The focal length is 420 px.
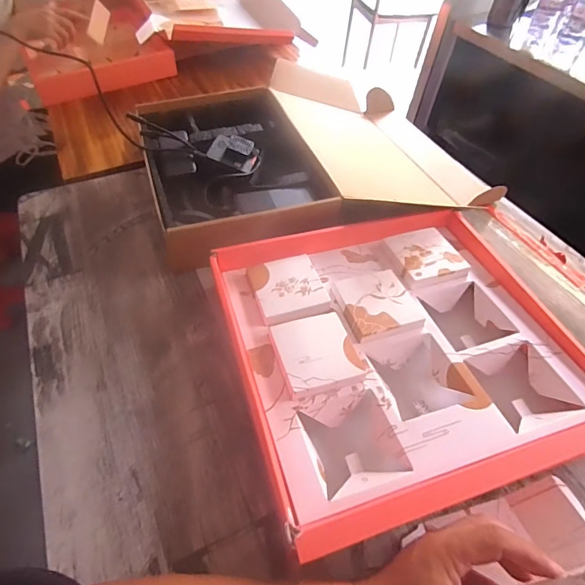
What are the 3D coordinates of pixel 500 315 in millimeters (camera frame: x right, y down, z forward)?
(260, 25, 558)

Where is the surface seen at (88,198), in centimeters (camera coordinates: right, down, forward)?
(-36.3, -16.9, 70.1)

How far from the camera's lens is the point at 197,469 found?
446 mm

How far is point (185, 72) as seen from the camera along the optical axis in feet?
3.344

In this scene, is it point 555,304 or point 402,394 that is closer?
point 402,394

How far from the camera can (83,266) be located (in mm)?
604

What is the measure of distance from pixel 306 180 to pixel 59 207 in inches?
16.84

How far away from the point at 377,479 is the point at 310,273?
245 millimetres

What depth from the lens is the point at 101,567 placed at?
1.284ft

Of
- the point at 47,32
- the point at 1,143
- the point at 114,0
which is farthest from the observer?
the point at 114,0

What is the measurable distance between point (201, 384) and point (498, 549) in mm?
317

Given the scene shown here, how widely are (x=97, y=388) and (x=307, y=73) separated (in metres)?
0.751

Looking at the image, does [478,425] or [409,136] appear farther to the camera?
[409,136]

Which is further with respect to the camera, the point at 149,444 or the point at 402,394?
the point at 402,394

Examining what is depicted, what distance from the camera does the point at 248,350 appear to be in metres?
0.486

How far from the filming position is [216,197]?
2.072 ft

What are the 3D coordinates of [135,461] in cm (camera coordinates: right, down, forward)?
(-16.6, 17.4, 44.6)

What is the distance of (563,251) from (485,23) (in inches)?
31.49

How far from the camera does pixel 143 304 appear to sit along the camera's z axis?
571 millimetres

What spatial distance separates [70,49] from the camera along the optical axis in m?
0.927

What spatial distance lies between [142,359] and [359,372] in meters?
0.262

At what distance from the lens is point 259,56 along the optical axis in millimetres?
1115

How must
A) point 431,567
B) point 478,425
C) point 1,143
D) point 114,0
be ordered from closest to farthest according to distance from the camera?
point 431,567 → point 478,425 → point 1,143 → point 114,0
